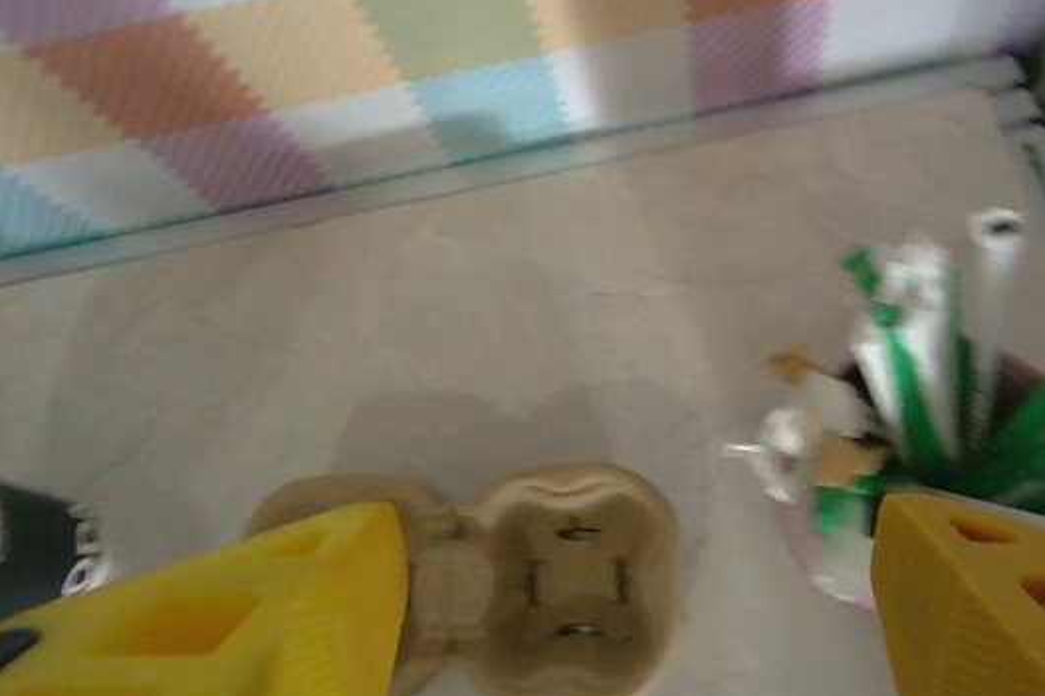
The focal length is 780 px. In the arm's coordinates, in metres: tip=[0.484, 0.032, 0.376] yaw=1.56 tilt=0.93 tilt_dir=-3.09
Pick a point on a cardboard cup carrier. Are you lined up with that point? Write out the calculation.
Cardboard cup carrier: pixel (564, 576)
Going straight down, the gripper lands at: (686, 615)
Gap right in the picture ~ -0.062 m
Gap up in the picture ~ 0.020 m
Picture right, in the arm's axes = (cos(yaw), sin(yaw)) = (cos(1.56), sin(1.56)) = (0.011, 1.000)
Picture up, in the arm's axes = (-sin(yaw), cos(yaw)) = (-1.000, 0.011)
Move = gap right * picture right + gap up * picture up = -0.062 * (0.011, 1.000) + 0.020 * (-1.000, 0.011) = (-0.021, -0.062) m
Target = tip + move = (0.484, 0.032) + (-0.021, -0.062) = (0.463, -0.030) m
Distance to move = sqrt((-0.021)**2 + (-0.062)**2) = 0.065 m
Lined up (within 0.02 m)? 0.065 >= 0.02, so no
